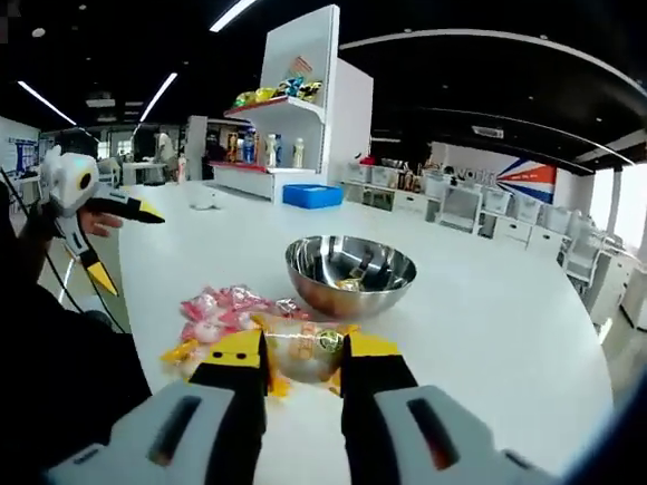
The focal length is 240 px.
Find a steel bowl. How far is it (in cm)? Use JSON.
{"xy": [350, 274], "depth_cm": 38.3}
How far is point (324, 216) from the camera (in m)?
0.963
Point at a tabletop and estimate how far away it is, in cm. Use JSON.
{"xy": [490, 318], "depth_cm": 30.2}
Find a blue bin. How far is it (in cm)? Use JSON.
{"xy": [312, 195], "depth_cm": 106.9}
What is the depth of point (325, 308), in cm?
28.7
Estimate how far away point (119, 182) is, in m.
4.680
